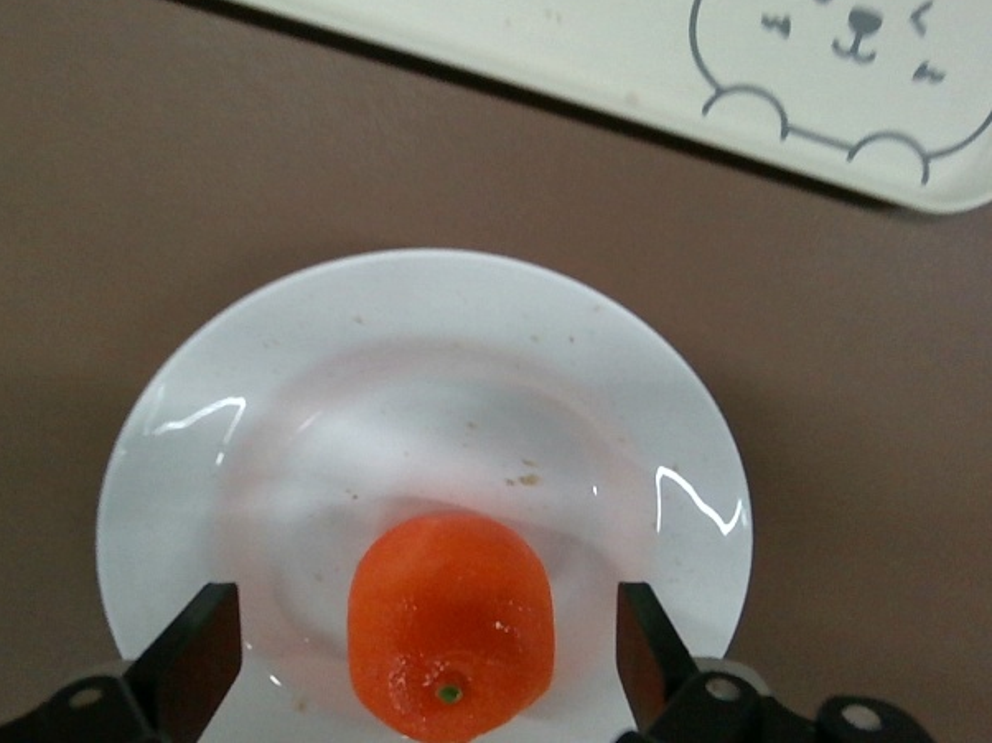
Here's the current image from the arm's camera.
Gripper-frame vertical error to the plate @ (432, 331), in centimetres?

up by 6.5 centimetres

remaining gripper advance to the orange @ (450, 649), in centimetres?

2.5 centimetres

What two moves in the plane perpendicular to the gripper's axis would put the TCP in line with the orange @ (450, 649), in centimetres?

right by 0.4 centimetres / down by 2.9 centimetres

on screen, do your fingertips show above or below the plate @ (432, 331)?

below

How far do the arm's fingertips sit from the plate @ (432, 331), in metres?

0.084 metres

